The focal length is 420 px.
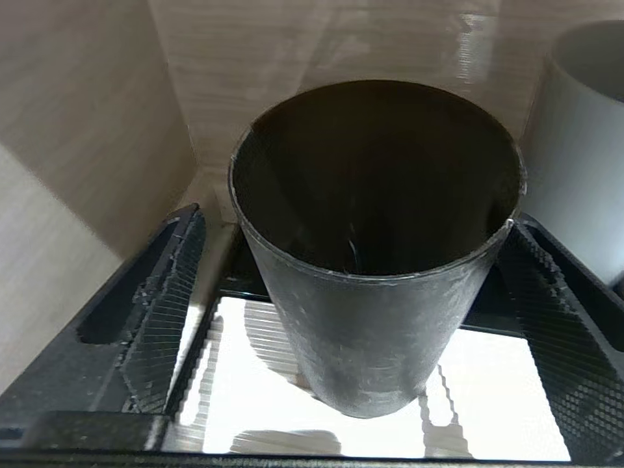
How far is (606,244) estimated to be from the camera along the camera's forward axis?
172mm

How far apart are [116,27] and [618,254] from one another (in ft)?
0.834

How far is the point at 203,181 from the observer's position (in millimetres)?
315

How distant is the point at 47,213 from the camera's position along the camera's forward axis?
0.179 meters

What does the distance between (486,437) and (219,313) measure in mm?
130

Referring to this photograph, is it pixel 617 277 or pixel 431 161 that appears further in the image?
pixel 617 277

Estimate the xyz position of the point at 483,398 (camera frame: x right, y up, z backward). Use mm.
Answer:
(72, -69, -176)

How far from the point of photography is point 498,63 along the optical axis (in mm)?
222

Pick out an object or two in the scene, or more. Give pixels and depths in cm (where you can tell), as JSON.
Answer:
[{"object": "cup", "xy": [365, 337]}, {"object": "white panel", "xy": [515, 402], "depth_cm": 17.4}]

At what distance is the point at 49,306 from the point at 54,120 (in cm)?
8.1

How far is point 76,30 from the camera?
0.184 meters

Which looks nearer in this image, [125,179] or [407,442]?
[407,442]

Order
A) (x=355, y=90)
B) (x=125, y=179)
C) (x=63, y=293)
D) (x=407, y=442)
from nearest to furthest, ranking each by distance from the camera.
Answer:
(x=355, y=90) → (x=407, y=442) → (x=63, y=293) → (x=125, y=179)

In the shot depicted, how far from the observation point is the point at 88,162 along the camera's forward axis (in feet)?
0.658

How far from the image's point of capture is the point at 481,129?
0.083m

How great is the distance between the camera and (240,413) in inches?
6.94

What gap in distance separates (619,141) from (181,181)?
0.247 meters

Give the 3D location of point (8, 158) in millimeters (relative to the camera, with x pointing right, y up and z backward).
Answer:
(-114, 28, -157)
